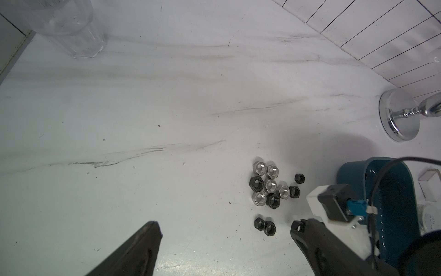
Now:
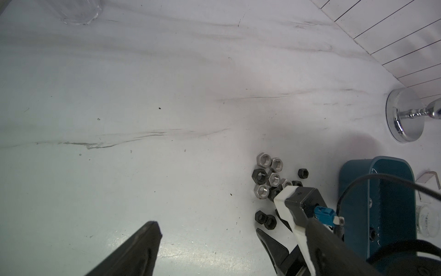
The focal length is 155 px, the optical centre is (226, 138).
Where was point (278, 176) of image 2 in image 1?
[274, 183]
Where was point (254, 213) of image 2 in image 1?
[253, 220]
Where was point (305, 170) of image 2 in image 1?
[301, 175]
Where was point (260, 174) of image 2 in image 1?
[256, 181]
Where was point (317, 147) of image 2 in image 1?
[312, 152]
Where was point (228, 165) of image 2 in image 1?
[226, 175]
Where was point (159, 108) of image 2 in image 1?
[158, 126]
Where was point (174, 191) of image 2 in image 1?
[174, 202]
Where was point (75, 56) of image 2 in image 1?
[83, 86]
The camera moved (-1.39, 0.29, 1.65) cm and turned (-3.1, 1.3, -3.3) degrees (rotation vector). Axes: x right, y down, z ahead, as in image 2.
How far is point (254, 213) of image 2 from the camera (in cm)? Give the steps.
Match in image 1: (253, 220)
Lens distortion: small, but non-square pixels can throw off triangulation
Depth by eye ≈ 27.2 cm
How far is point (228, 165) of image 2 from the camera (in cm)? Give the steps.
Match in image 1: (226, 175)
Lens distortion: small
With the camera's turn undone = (226, 175) rotated by (3.1, -1.3, 3.3) degrees = (221, 166)
Disparity in x = 221 - 228 = -7 px, too small to triangulate
Depth by eye ≈ 26.2 cm
